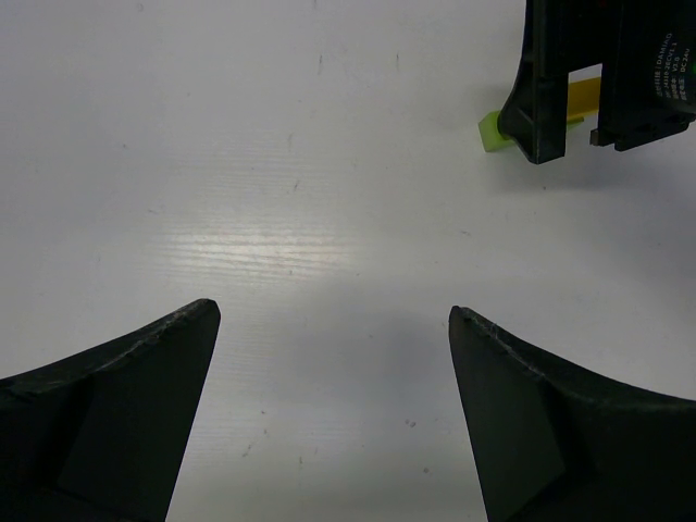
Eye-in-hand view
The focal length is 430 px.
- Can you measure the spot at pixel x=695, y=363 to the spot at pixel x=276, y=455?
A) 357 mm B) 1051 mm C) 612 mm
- A
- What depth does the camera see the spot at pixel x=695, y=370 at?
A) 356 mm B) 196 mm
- A
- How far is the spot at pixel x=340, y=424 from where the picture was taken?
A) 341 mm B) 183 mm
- A
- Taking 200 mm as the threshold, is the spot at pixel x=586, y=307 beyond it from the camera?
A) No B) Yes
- B
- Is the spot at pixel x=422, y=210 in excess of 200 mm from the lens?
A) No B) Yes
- B
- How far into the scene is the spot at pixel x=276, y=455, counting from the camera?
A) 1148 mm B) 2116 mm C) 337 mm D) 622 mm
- C
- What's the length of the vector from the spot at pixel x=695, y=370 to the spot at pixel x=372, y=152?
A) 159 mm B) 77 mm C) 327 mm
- C
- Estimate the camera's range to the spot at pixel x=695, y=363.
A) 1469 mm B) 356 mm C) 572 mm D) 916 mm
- B
